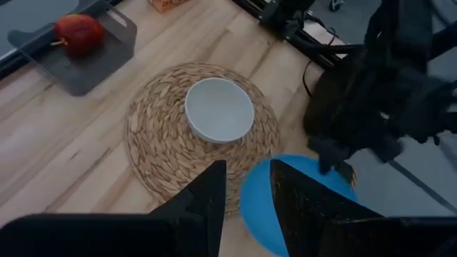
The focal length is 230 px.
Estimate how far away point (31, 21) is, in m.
0.499
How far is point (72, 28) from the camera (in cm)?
45.5
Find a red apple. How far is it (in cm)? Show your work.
Position in the image: (80, 32)
Edge pixels: (78, 14), (78, 56)
Apparent size = 56 - 14 = 42 px
True size ~ 8.3 cm
Distance = focal length * true size / apparent size = 230 * 8.3 / 42 = 45.5 cm
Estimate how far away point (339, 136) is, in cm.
39.7
